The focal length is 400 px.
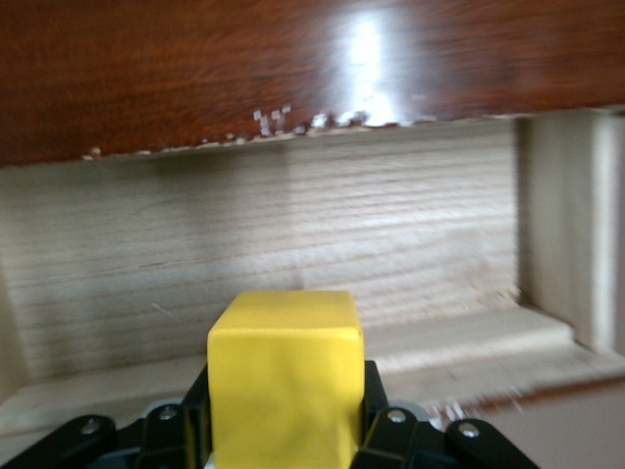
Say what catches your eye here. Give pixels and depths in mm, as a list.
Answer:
- block (285,379): 124 mm
- drawer floor (299,248): 222 mm

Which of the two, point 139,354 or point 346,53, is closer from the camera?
point 346,53

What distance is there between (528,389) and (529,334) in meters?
0.040

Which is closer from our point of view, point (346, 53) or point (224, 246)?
point (346, 53)

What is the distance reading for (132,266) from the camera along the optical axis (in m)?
0.214

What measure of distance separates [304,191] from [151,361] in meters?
0.128

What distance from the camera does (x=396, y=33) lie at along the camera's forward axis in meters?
0.131

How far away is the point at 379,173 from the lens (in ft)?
0.726

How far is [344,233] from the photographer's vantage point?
22.4cm

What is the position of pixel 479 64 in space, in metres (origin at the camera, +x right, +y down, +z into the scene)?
(0.058, -0.059, 0.135)

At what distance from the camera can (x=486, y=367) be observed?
7.50 inches

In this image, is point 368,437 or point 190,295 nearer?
point 368,437

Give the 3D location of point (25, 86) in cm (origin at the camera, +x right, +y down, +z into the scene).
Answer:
(-8.8, -4.6, 12.3)

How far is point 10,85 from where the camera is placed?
122mm

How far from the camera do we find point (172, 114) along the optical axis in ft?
0.417

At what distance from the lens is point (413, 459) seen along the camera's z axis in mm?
94

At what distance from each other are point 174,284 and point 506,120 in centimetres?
20.9
